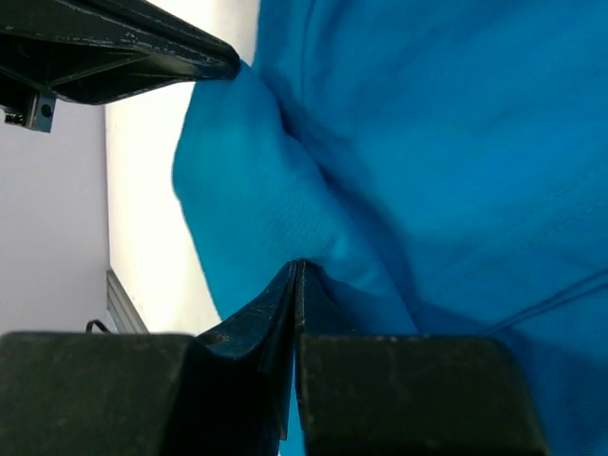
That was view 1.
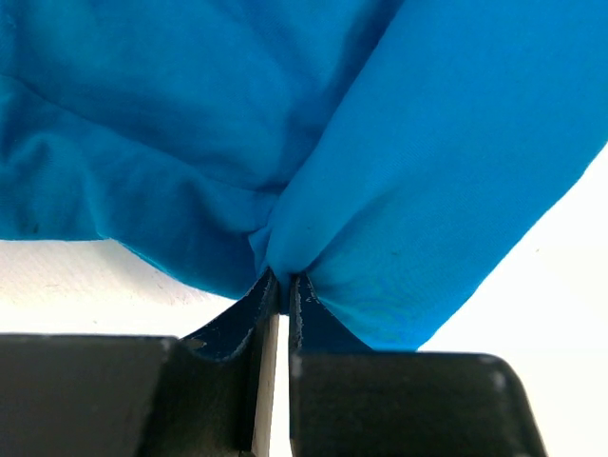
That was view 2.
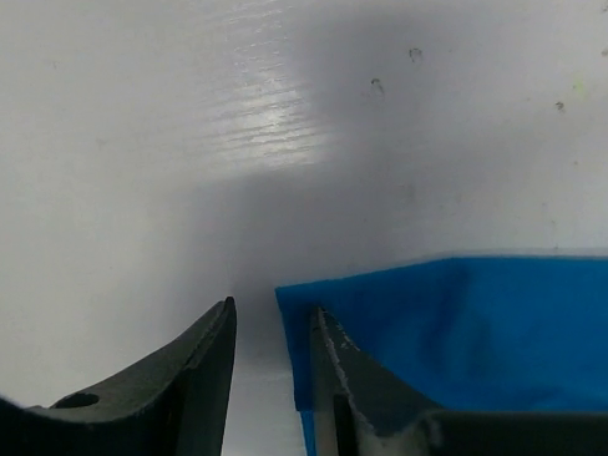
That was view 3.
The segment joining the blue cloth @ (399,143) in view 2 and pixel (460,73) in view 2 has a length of 0.026 m.
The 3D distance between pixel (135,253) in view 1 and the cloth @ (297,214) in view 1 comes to 0.401 m.
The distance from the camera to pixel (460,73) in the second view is 0.107 m.
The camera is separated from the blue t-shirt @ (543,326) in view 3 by 0.147 m.
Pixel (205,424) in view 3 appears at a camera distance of 0.096 m.
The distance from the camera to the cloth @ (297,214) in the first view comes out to 0.145 m.
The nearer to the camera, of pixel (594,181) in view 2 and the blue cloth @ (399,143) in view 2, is the blue cloth @ (399,143) in view 2.
